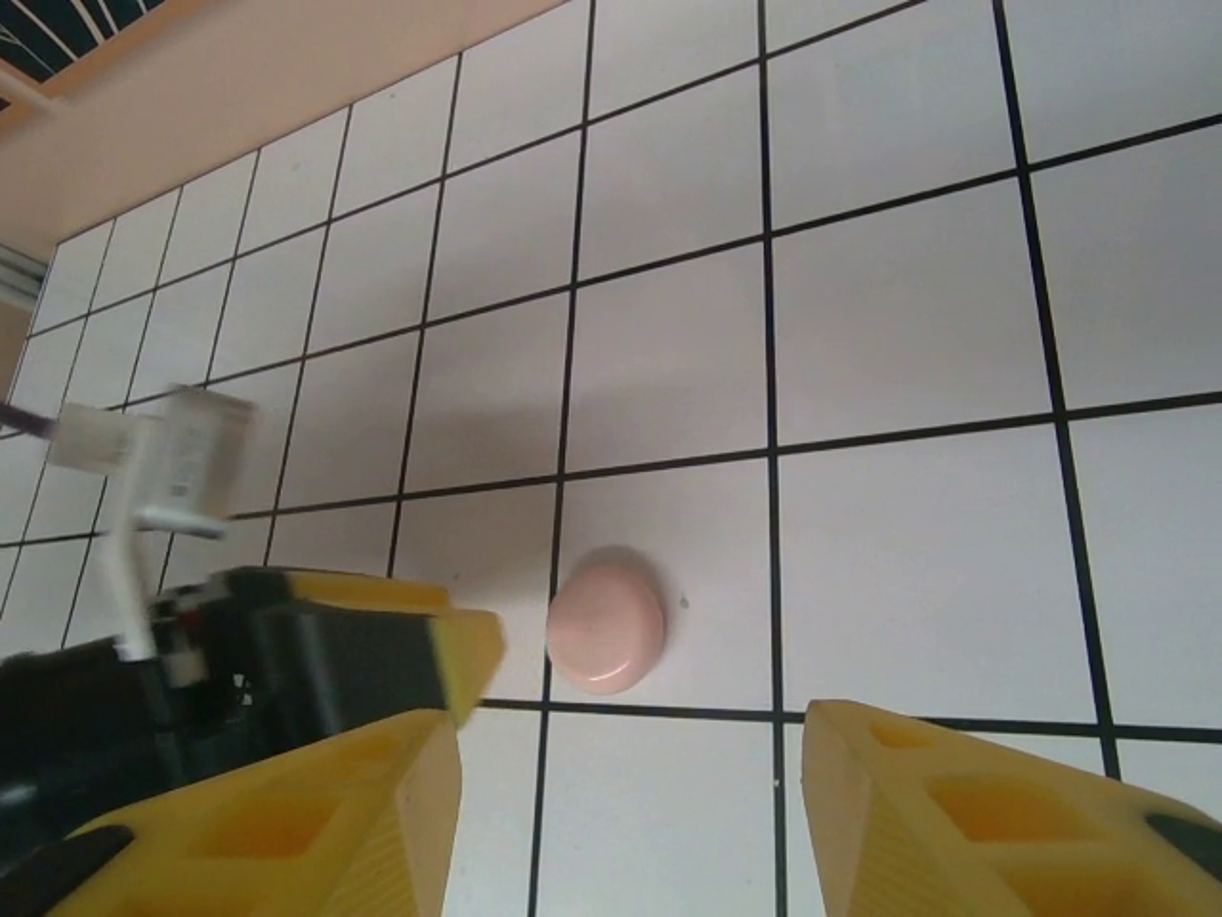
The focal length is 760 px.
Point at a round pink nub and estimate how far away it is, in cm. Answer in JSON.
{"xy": [604, 619], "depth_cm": 29.3}
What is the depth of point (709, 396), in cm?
32.1
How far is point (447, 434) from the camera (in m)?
0.39
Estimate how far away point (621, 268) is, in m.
0.36
